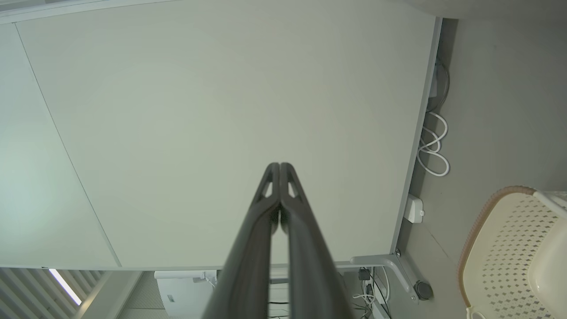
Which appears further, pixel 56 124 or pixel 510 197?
pixel 56 124

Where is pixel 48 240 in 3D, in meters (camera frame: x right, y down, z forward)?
(-0.982, 0.349, 0.856)

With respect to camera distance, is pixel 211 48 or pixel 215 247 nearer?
pixel 211 48

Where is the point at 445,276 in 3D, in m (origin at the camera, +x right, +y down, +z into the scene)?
(0.531, 0.385, 0.679)

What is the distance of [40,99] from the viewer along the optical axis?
2.013 ft

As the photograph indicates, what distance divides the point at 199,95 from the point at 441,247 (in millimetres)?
898

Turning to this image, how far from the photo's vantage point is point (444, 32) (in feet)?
2.049

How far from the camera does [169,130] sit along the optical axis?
66.3 cm

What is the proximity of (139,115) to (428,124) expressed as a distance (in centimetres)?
93.1

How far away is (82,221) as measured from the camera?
0.811 meters

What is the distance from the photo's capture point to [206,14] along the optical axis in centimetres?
53.8

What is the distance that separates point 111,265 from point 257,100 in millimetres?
961

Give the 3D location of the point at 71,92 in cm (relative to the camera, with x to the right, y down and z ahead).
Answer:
(-61.7, -19.1, 60.8)

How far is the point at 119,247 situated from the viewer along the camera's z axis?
2.831ft

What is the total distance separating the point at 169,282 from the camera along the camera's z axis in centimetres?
98.3

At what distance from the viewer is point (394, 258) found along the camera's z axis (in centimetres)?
89.2

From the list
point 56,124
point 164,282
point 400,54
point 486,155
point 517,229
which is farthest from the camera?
point 164,282

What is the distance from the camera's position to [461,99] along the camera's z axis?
1.918 feet

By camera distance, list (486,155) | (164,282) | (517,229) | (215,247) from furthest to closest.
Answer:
(164,282) > (215,247) > (486,155) > (517,229)

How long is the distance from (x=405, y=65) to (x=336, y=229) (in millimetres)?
605

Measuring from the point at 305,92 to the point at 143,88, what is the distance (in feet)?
1.516

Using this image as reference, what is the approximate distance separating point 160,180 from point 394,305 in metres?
1.213

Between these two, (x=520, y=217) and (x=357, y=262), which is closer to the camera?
(x=520, y=217)
